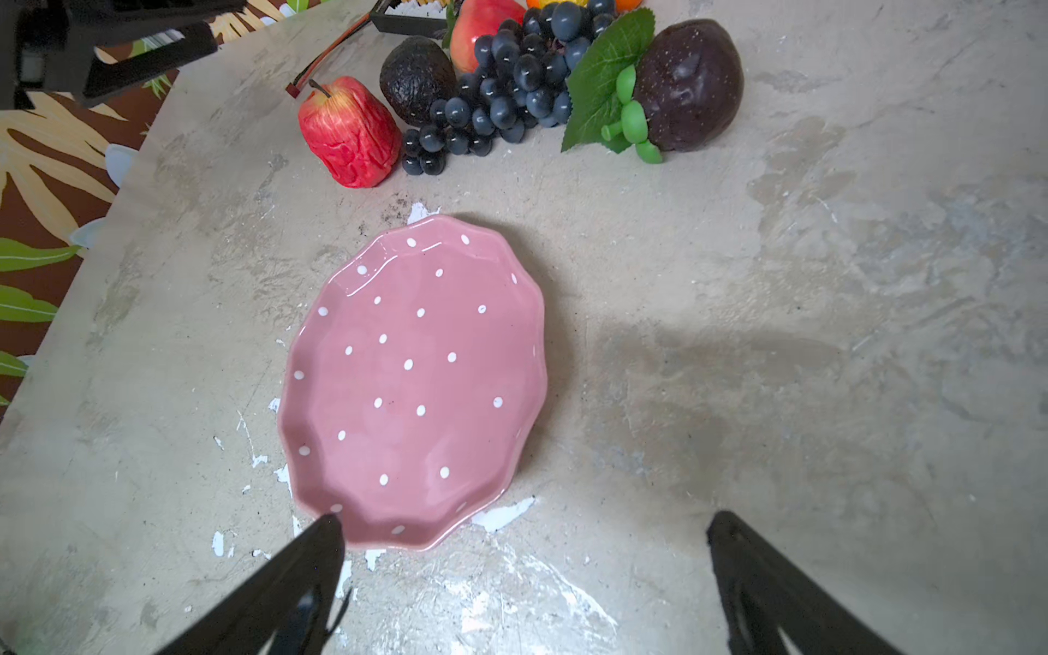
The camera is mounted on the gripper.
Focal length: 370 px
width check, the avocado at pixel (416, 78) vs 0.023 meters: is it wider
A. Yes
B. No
A

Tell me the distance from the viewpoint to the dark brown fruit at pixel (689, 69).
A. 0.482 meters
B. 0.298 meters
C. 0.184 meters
C

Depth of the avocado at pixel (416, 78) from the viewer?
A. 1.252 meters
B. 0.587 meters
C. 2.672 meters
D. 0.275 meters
D

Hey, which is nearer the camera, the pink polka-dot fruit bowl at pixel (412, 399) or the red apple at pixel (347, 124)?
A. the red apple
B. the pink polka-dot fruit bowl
B

